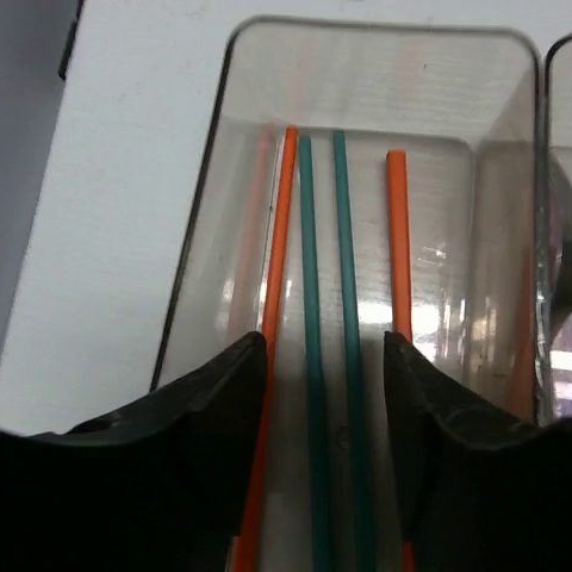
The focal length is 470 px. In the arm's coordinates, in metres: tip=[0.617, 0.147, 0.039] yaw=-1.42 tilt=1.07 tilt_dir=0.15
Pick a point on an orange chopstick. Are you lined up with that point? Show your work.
Orange chopstick: pixel (248, 542)
Spot straight below the gripper: (323, 345)
Gap right in the picture ≈ -0.025 m
Gap up in the picture ≈ -0.064 m
Picture right, in the arm's axes = (cos(yaw), sin(yaw)) = (cos(-1.42), sin(-1.42)) = (0.150, -0.989)
Picture up, in the arm's axes = (-sin(yaw), cos(yaw)) = (0.989, 0.150)
Move = gap right · picture right + gap up · picture up = -0.025 · (0.150, -0.989) + (-0.064) · (0.989, 0.150) = (-0.067, 0.015) m
Goal = tip + move = (0.617, 0.147) + (-0.067, 0.015) = (0.550, 0.162) m
Length of the move = √((-0.067)² + 0.015²) = 0.069 m
Lined up (within 0.02 m)? 0.069 ≥ 0.02, so no
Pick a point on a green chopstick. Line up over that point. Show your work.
Green chopstick: pixel (354, 374)
Spot straight below the gripper: (323, 345)
Gap right in the picture ≈ 0.011 m
Gap up in the picture ≈ -0.010 m
Picture right, in the arm's axes = (cos(yaw), sin(yaw)) = (cos(-1.42), sin(-1.42)) = (0.150, -0.989)
Picture up, in the arm's axes = (-sin(yaw), cos(yaw)) = (0.989, 0.150)
Move = gap right · picture right + gap up · picture up = 0.011 · (0.150, -0.989) + (-0.010) · (0.989, 0.150) = (-0.008, -0.012) m
Goal = tip + move = (0.617, 0.147) + (-0.008, -0.012) = (0.609, 0.135) m
Length of the move = √((-0.008)² + (-0.012)²) = 0.014 m
Already lined up (within 0.02 m)? 0.014 < 0.02, so yes
